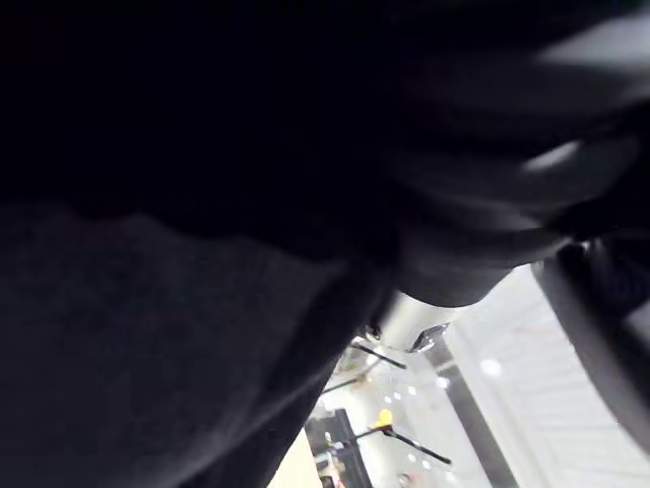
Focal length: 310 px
Operator: Report the depth value at point column 5, row 420.
Robot: 4.2 cm
Operator: point column 421, row 267 or point column 482, row 217 nearer to camera
Robot: Point column 482, row 217
Operator: how far apart point column 440, row 303 and point column 482, row 217
Robot: 5.9 cm
Operator: distance from camera to point column 440, row 303?
Robot: 11.4 cm
Operator: What's the depth to point column 108, row 372?
Robot: 5.8 cm
Operator: Along the viewing direction, how far away is point column 189, row 408?
Robot: 6.1 cm
Operator: Report the depth value at point column 194, row 428.
Robot: 6.1 cm
